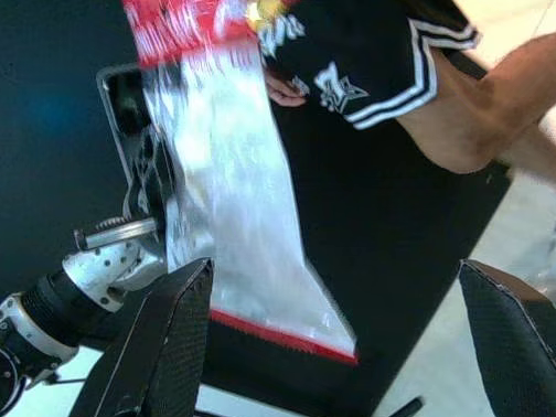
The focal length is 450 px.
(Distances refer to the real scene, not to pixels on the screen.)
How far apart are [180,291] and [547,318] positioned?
7.0cm

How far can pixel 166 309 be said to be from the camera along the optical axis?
0.283 feet

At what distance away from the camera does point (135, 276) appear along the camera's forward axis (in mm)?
338

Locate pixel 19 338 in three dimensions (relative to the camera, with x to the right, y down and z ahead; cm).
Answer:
(-18.4, 9.3, 32.8)

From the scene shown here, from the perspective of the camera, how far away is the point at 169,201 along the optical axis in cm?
24.6

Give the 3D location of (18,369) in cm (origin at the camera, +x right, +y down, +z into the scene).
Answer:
(-18.4, 11.4, 32.5)

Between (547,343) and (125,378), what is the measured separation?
0.071 metres

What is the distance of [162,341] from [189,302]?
0.051 feet

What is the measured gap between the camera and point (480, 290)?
0.102 m

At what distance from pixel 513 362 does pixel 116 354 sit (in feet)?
0.240

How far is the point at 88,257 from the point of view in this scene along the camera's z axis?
335mm

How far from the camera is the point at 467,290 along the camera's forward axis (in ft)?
0.365

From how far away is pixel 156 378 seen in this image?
0.075 metres

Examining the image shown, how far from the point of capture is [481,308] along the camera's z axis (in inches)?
3.98

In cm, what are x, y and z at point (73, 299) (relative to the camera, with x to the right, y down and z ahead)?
(-15.1, 6.7, 33.8)

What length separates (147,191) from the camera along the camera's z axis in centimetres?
27.6
